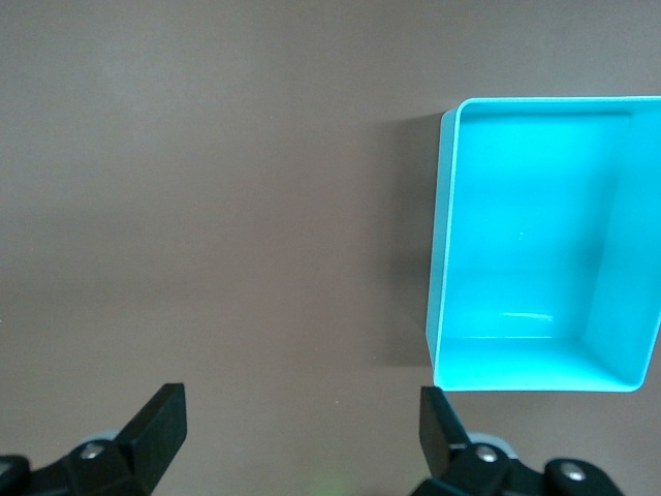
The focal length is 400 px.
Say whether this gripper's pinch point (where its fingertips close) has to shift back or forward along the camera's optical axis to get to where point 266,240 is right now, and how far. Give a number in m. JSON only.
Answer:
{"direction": "forward", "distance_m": 0.349}

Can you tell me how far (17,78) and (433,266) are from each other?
539 millimetres

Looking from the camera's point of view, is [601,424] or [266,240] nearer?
[266,240]

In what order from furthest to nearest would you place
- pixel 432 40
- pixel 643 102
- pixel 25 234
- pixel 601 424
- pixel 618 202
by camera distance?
pixel 601 424
pixel 25 234
pixel 618 202
pixel 432 40
pixel 643 102

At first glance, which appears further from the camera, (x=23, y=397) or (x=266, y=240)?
(x=23, y=397)

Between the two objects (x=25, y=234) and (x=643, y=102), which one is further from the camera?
(x=25, y=234)

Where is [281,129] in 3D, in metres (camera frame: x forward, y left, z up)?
(0.471, 0.061, 0.142)

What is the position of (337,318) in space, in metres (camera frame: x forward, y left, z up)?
(0.544, -0.006, -0.094)

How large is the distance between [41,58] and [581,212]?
0.67 m

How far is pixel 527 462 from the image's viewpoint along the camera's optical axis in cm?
60.4

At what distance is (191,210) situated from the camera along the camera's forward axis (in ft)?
1.65

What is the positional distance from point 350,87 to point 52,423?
2.165 feet

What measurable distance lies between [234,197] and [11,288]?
34.3 cm

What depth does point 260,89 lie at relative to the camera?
459 mm

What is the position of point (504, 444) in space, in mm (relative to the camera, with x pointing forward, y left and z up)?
(596, -258, -294)

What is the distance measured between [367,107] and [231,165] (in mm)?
176

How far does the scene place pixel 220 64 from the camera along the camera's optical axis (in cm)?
45.2

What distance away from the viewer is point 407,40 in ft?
1.44

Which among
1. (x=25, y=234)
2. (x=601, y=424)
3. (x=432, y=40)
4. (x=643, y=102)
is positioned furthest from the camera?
(x=601, y=424)

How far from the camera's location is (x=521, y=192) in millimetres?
487

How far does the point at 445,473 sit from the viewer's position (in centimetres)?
10.0

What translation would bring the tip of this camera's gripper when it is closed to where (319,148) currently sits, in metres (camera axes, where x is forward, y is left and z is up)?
(0.313, 0.005, 0.181)

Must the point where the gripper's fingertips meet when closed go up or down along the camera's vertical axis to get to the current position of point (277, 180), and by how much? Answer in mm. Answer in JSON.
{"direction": "up", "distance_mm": 145}

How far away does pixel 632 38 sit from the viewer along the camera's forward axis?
17.06 inches

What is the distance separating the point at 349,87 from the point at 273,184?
0.14 metres

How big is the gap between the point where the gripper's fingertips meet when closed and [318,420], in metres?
0.47

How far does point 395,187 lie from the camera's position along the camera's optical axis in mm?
489
